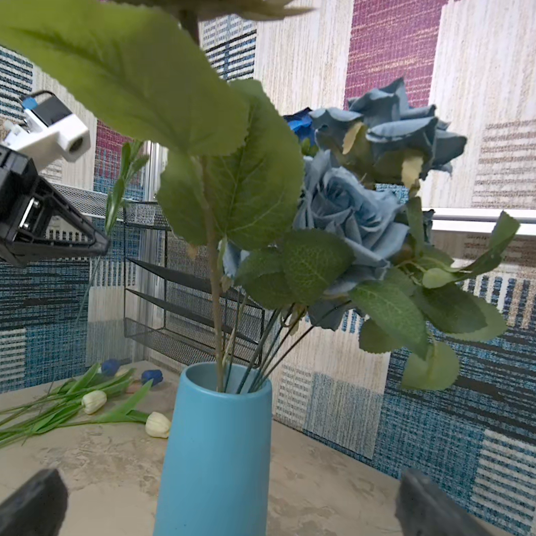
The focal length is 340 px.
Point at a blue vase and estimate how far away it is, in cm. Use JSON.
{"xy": [212, 503], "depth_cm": 23.7}
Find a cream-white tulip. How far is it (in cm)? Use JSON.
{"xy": [158, 423], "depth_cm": 57.2}
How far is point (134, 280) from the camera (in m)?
0.939
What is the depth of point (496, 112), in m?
0.466
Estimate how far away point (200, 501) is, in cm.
23.7
